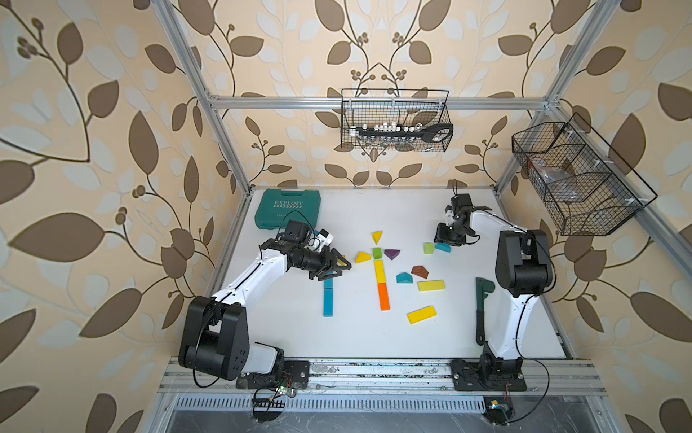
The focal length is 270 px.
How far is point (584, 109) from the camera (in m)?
0.806
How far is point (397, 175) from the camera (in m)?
1.215
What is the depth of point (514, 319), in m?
0.599
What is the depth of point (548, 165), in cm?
88.8
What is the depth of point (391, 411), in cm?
70.2
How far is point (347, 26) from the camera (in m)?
0.777
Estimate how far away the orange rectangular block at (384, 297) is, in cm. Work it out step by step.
Physical span ≈ 9.5 cm
Edge pixels: (381, 283), (386, 311)
Apparent span = √((386 - 381)² + (311 - 283)²) = 28 px
Depth = focal length × physical span / apparent span = 270 × 9.5 / 28 = 91.6 cm
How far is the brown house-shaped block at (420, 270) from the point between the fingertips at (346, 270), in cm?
29.7
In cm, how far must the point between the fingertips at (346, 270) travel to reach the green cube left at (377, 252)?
22.9
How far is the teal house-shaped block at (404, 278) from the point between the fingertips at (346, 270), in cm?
24.0
